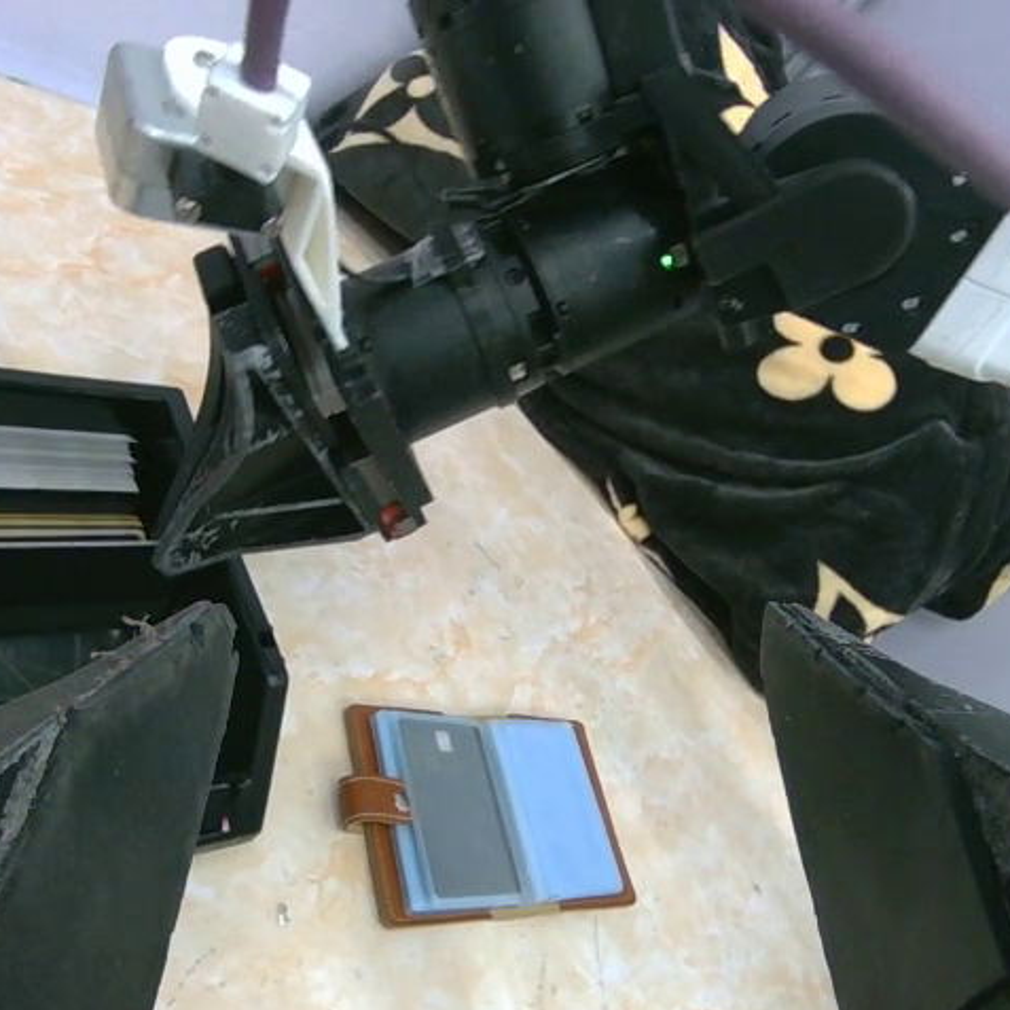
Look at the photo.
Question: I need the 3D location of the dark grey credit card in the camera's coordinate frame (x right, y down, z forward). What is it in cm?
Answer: (-2.1, 13.6, 43.6)

